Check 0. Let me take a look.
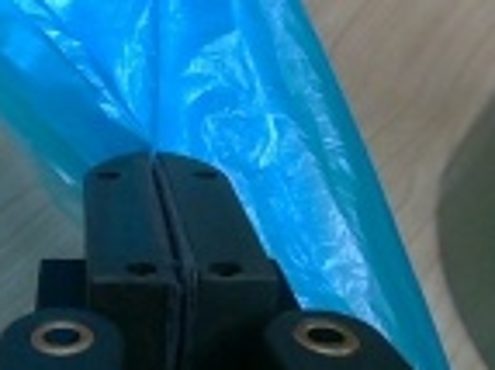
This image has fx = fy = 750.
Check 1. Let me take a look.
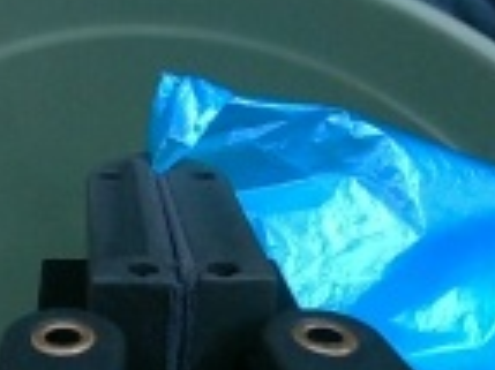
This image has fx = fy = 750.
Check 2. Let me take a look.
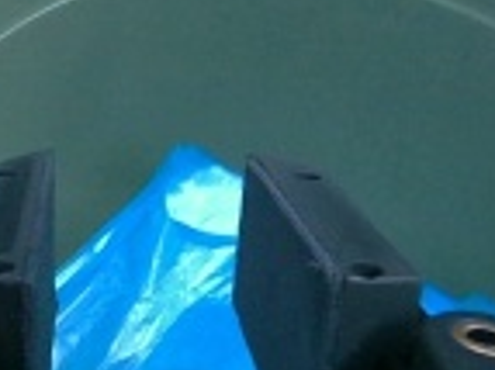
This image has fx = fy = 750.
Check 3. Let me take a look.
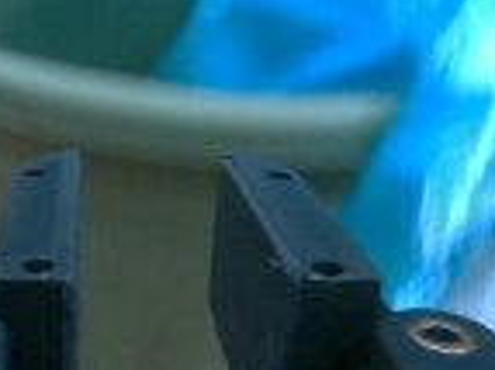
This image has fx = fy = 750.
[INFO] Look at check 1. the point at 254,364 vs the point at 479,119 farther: the point at 479,119
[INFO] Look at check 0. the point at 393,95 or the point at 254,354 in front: the point at 254,354
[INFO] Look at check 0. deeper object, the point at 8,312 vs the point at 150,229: the point at 8,312
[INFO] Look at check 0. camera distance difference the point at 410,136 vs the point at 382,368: 211 mm
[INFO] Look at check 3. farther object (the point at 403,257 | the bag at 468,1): the bag at 468,1
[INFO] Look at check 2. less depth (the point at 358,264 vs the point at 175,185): the point at 358,264
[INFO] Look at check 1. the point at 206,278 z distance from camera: 80 mm
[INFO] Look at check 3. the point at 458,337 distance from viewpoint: 79 mm
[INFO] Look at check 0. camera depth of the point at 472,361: 240 mm
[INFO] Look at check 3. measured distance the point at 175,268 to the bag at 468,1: 86 mm
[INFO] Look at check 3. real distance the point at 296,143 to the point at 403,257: 30 mm
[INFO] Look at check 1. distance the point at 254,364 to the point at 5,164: 183 mm
